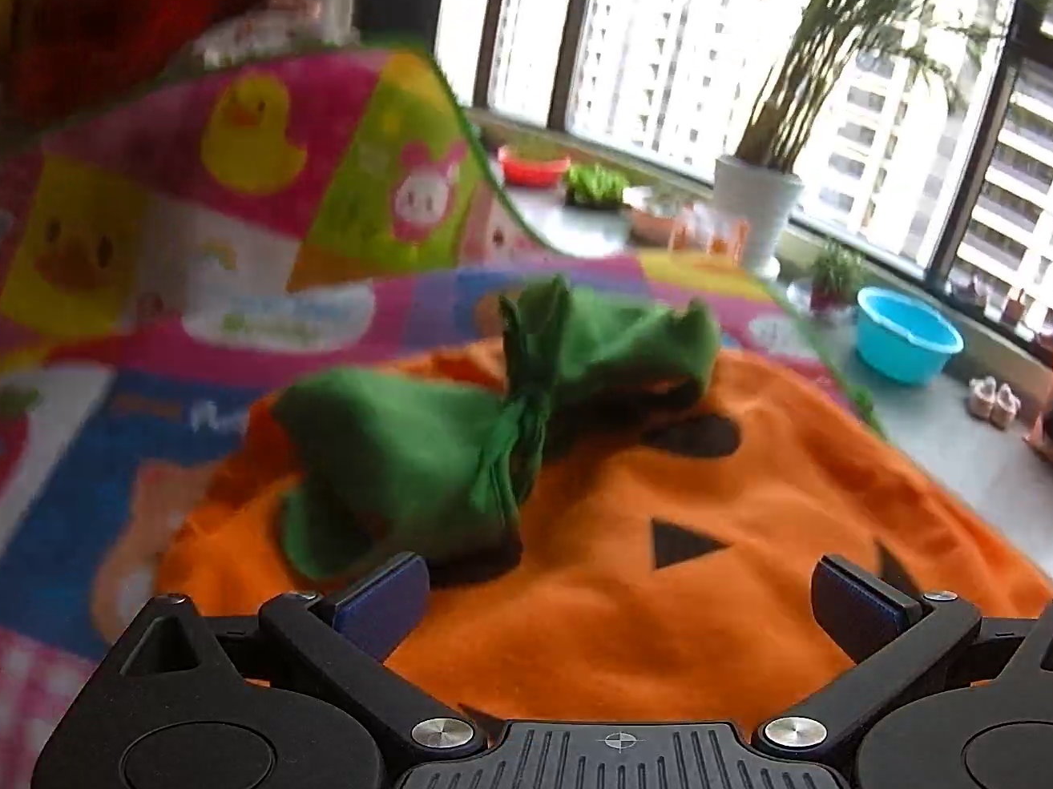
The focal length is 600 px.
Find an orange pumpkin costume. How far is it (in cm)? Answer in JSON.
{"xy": [617, 567], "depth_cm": 22.8}
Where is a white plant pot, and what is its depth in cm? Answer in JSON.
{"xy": [753, 207], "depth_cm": 179.4}
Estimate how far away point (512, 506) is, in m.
0.241
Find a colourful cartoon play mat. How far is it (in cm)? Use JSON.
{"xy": [176, 287], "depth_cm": 48.4}
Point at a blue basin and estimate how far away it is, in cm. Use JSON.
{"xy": [905, 347], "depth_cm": 157.9}
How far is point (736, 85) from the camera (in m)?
2.169
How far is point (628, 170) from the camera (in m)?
2.453
